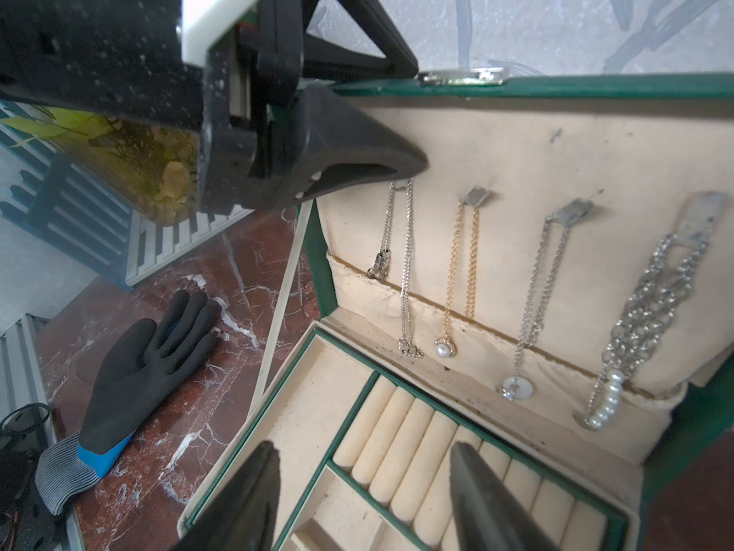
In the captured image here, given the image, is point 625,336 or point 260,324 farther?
point 260,324

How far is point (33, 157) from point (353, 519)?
0.579 m

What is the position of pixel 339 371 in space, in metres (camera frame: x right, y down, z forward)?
(-0.023, 0.072, 0.250)

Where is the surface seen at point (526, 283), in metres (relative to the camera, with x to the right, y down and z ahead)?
(0.081, 0.004, 0.157)

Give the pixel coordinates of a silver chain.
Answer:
[407,247]

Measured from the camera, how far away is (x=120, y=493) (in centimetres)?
30.4

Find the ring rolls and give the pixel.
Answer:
(409, 439)

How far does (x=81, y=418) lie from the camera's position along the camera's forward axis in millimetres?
370

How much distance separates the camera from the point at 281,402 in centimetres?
24.7

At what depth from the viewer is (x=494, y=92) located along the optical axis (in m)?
0.108

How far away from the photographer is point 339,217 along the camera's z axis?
22.1 cm

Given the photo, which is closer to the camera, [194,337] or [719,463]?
[719,463]

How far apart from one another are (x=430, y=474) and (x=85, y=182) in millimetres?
624

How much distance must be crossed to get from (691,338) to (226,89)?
0.614 ft

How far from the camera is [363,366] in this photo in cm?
24.2

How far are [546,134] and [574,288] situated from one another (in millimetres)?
67

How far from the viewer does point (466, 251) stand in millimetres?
170

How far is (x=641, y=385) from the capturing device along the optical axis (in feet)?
0.470

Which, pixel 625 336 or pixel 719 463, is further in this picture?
pixel 719 463
